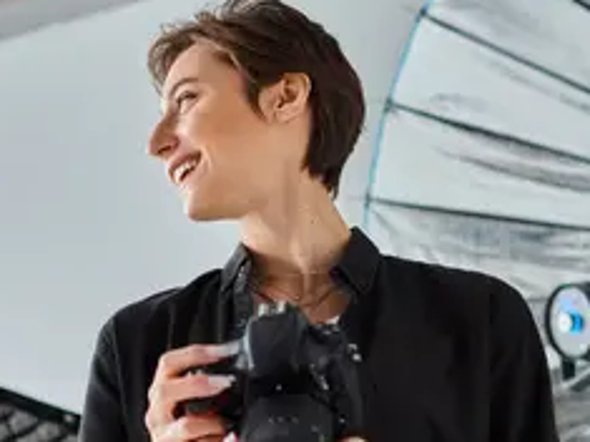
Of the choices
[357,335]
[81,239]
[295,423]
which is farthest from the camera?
[81,239]

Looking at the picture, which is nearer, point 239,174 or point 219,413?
point 219,413

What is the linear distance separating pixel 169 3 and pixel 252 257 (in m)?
1.72

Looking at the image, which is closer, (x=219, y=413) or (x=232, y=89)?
(x=219, y=413)

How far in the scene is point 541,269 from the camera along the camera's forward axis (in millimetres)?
1445

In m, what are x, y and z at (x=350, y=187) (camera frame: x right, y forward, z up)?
(0.09, 2.07, 0.06)

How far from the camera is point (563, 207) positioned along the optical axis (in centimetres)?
144

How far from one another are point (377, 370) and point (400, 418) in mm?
29

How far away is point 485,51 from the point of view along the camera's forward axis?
1517 millimetres

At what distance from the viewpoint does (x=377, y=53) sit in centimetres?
217

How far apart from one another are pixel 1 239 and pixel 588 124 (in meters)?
1.28

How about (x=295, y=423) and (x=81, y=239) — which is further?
(x=81, y=239)

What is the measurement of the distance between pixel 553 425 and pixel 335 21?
1598 mm

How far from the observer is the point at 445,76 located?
1.53 m

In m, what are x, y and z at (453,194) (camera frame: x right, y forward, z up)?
(0.18, 1.50, 0.03)

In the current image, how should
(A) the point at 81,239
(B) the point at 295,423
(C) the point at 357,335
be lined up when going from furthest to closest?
(A) the point at 81,239 → (C) the point at 357,335 → (B) the point at 295,423

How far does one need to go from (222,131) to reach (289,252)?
82mm

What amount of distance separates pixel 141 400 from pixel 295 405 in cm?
19

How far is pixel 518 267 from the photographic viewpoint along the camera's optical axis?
1.46 meters

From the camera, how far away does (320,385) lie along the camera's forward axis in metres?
0.56

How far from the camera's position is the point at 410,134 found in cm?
153

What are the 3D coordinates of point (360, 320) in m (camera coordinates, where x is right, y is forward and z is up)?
(0.04, 0.71, -0.06)

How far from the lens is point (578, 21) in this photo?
144cm
